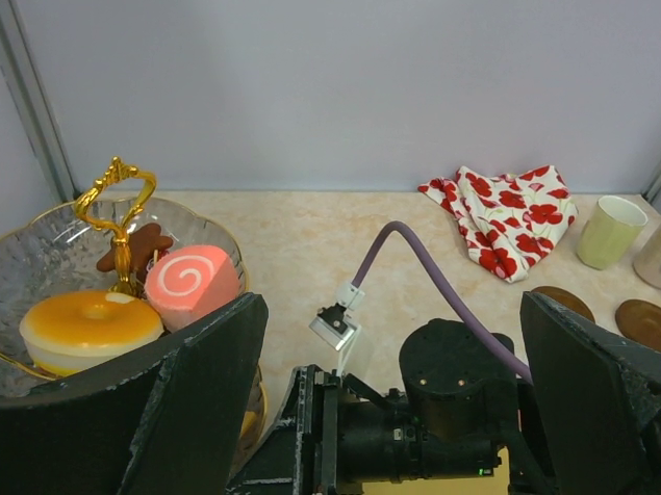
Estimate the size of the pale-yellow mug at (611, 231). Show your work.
Actual size ≈ 12.9 cm
Endpoints: (593, 268), (628, 200)
Size in pixels = sqrt((628 - 593)^2 + (268 - 200)^2) = 76 px
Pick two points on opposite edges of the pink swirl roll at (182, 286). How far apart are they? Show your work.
Actual size ≈ 5.5 cm
Endpoints: (151, 304), (230, 260)
Size in pixels = sqrt((230 - 151)^2 + (304 - 260)^2) = 90 px
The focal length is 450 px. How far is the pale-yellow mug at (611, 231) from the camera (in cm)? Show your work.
Distance = focal length * actual size / size in pixels = 450 * 12.9 / 76 = 76.4 cm
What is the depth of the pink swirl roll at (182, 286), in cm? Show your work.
Distance = focal length * actual size / size in pixels = 450 * 5.5 / 90 = 27.5 cm
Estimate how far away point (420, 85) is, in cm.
76.2
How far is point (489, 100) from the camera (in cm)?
81.1
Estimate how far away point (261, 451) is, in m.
0.320
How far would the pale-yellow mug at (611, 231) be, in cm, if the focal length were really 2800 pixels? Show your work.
Distance = focal length * actual size / size in pixels = 2800 * 12.9 / 76 = 475.3 cm
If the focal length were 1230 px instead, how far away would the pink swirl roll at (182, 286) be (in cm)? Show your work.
Distance = focal length * actual size / size in pixels = 1230 * 5.5 / 90 = 75.2 cm
